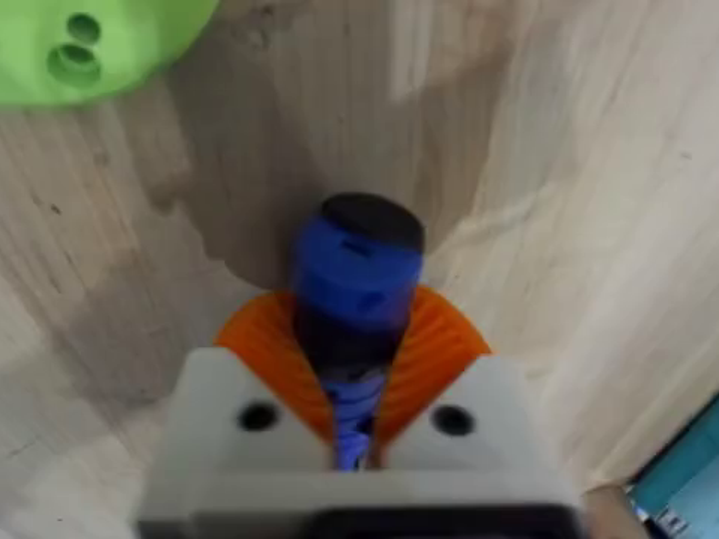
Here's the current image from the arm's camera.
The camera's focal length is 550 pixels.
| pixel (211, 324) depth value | 21 cm |
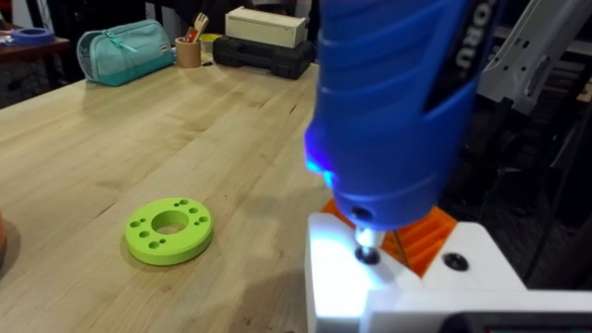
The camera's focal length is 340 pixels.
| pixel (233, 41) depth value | 85 cm |
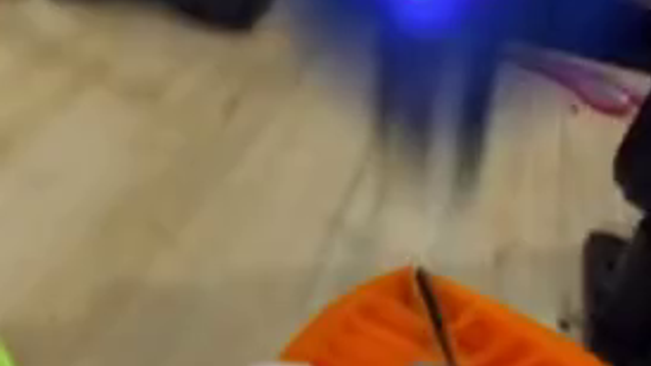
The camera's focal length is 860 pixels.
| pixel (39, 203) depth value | 52 cm |
